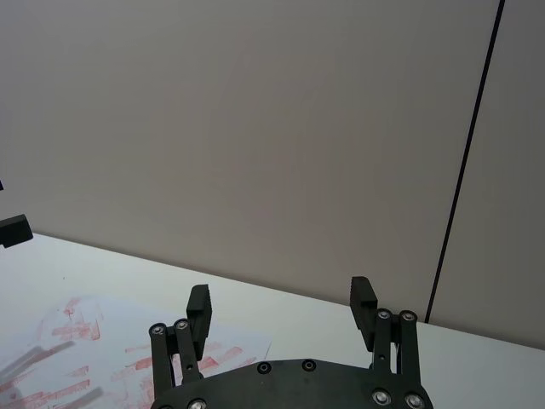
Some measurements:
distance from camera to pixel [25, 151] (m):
0.550
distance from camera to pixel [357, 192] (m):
0.392
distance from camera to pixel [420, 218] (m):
0.379
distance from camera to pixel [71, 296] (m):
0.457
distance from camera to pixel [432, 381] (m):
0.351
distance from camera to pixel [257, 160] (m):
0.418
